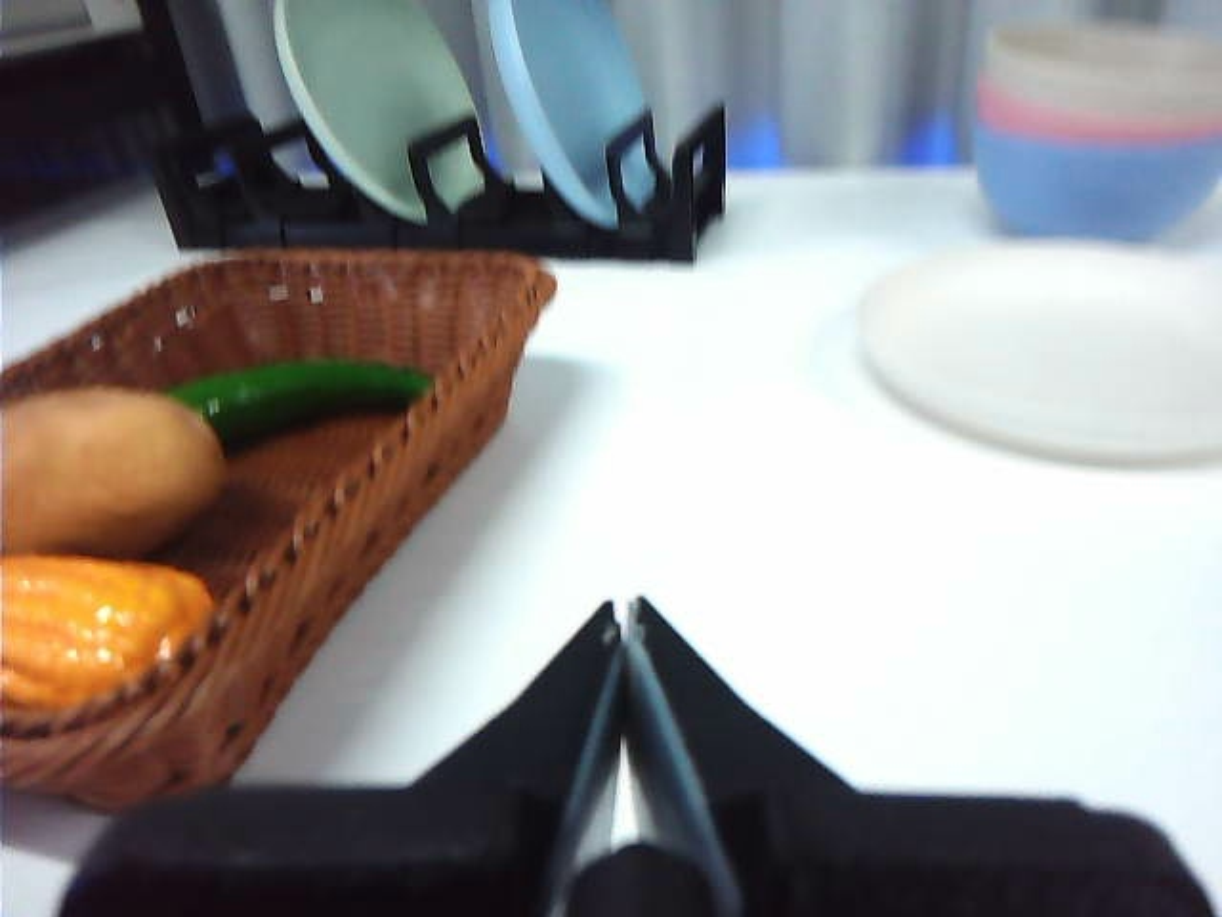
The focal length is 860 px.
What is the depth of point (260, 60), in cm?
81.9
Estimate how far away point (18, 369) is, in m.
0.344
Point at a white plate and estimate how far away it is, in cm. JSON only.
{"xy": [1058, 348], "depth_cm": 42.4}
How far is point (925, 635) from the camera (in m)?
0.277
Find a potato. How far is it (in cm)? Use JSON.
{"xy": [111, 469], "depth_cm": 27.3}
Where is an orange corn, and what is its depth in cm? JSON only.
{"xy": [90, 621], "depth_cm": 22.8}
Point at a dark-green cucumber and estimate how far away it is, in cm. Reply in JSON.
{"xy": [264, 400], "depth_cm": 36.7}
